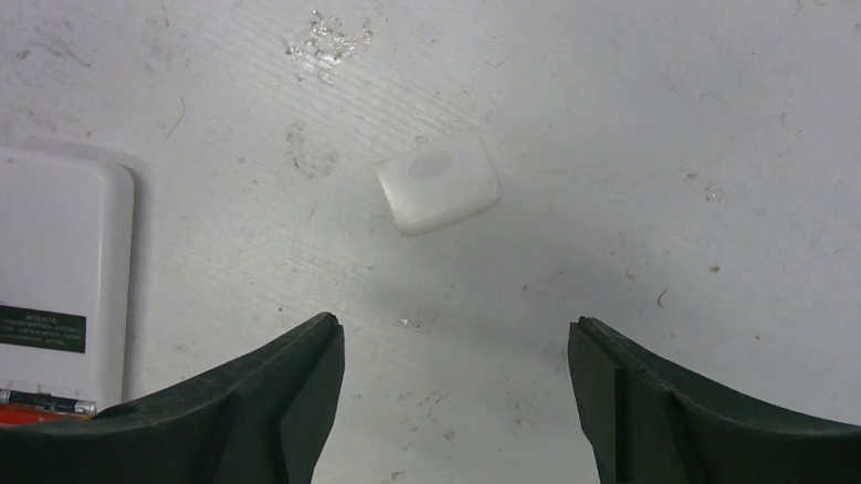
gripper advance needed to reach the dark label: 0.026 m
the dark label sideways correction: 0.179 m to the left
